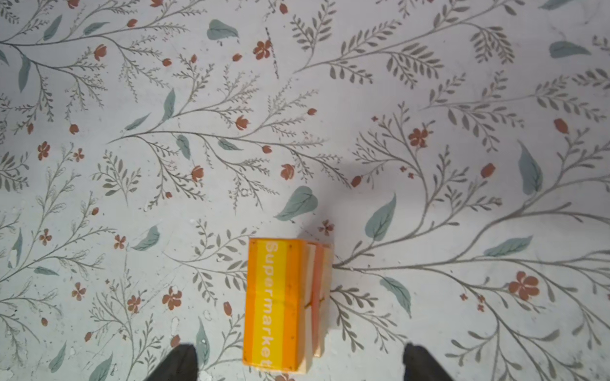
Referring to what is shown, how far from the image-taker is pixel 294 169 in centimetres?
24.8

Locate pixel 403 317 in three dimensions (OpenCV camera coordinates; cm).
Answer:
(6.4, 7.7, 21.6)

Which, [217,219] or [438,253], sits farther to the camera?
[217,219]

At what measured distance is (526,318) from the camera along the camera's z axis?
19.9 centimetres

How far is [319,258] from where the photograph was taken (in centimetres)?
19.8

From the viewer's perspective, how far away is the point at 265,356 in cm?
16.0

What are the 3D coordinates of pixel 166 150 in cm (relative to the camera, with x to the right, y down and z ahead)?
(-11.9, -3.3, 27.9)

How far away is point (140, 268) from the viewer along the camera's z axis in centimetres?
27.0

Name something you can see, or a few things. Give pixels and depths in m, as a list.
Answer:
- orange block [275, 299]: 0.162 m

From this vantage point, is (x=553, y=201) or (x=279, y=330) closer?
(x=279, y=330)

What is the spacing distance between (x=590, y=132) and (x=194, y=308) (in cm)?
29.0

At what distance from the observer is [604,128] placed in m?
0.20

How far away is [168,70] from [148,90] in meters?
0.03

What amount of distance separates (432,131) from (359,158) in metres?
0.05

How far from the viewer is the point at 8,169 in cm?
32.3

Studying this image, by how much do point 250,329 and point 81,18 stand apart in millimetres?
347

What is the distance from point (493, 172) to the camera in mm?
214

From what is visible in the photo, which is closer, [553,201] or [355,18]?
[553,201]
